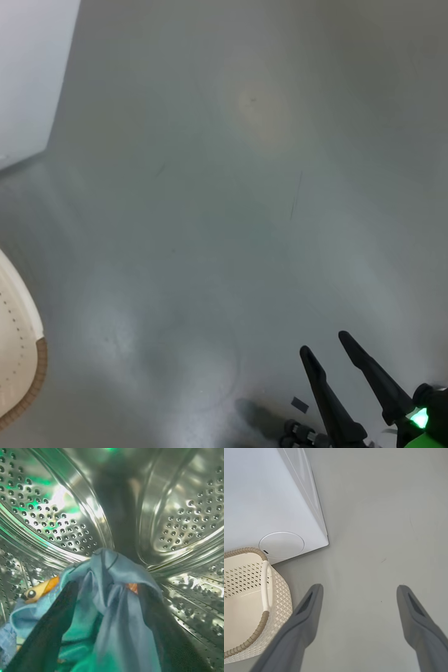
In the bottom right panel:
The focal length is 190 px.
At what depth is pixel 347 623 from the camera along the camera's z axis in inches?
16.12

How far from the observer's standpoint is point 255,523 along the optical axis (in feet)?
1.30

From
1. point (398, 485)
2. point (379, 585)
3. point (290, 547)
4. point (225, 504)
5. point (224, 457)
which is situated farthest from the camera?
point (398, 485)

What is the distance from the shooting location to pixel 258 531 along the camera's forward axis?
0.42 m

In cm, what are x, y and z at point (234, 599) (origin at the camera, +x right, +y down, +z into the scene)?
(-28.2, 11.0, 53.9)

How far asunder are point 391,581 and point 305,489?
0.943 ft

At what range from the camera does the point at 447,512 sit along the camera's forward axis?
0.46m

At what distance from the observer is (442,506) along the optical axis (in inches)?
18.78

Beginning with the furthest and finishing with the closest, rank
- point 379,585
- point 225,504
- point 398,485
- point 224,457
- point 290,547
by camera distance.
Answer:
point 398,485 > point 290,547 > point 379,585 > point 225,504 > point 224,457

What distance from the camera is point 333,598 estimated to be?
448mm

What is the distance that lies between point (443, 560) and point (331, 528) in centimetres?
31.2

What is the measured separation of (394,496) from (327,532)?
0.23 meters

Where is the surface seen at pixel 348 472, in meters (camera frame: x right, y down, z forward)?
(0.047, -0.306, 0.646)

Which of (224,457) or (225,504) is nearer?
(224,457)

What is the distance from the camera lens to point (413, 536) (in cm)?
46.0

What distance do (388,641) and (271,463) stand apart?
15.27 inches

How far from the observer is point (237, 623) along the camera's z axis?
50.2 cm

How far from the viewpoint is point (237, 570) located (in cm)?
46.9

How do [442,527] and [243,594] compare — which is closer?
[442,527]

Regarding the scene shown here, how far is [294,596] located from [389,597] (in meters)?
0.23

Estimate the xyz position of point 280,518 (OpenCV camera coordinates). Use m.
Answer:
(-0.114, -0.086, 0.402)

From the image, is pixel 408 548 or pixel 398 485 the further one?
pixel 398 485

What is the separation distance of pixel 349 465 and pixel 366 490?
147mm
